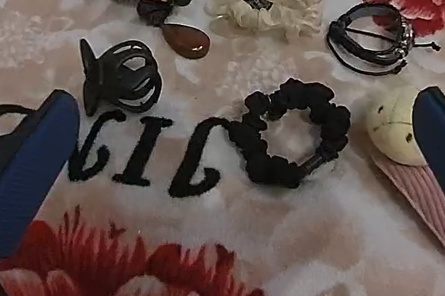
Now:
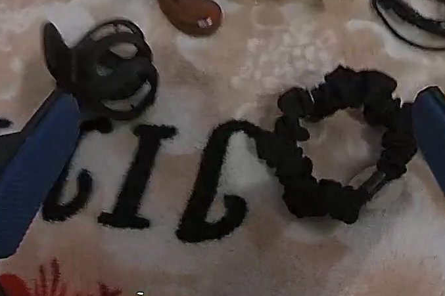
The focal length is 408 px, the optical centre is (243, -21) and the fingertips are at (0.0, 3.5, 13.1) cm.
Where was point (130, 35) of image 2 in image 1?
[141, 51]
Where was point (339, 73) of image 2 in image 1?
[290, 83]
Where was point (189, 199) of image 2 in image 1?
[179, 168]
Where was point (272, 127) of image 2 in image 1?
[240, 119]
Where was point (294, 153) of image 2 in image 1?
[255, 137]
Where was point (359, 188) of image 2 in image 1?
[301, 165]
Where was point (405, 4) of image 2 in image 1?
[352, 40]
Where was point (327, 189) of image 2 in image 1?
[277, 163]
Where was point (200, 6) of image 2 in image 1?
[194, 36]
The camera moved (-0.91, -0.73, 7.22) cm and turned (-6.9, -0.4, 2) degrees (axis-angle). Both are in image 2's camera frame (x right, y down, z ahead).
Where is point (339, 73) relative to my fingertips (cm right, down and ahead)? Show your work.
In image 1: (290, 83)
Lens distortion: small
Without the rotation = (290, 83) rotated by (6.9, 0.4, -2) degrees = (294, 30)
Shift in x = 294 − 339 = -45 px
Pixels from centre = 294 − 243 = 51 px
Depth = (focal length × move right − pixels from centre × move ahead) / shift = (408 × (-0.91) − 51 × 7.22) / (-45) = (-371.28 − 368.22) / (-45) = -739.5 / (-45) = 16.4 cm
Right of the camera ≈ 4.0 cm
Down from the camera ≈ 3.9 cm
From the fingertips = (right, down, depth) − fingertips = (4.0, 3.9, 16.4) − (0.0, 3.5, 13.1) = (4.0, 0.4, 3.3) cm
Between the fingers? no
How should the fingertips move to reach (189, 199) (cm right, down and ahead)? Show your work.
In image 1: (179, 168)
Lens distortion: large, but it has little effect on this depth
Without the rotation = (179, 168) rotated by (6.9, 0.4, -2) degrees = (190, 113)
Shift in y = 113 − 199 = -86 px
Pixels from centre = 113 − (-21) = 134 px
Depth = (focal length × move down − pixels from centre × move ahead) / shift = (408 × (-0.73) − 134 × 7.22) / (-86) = (-297.84 − 967.48) / (-86) = -1265.32 / (-86) = 14.7 cm
Right of the camera ≈ -2.2 cm
Down from the camera ≈ 8.9 cm
From the fingertips = (right, down, depth) − fingertips = (-2.2, 8.9, 14.7) − (0.0, 3.5, 13.1) = (-2.2, 5.4, 1.6) cm
Between the fingers? no
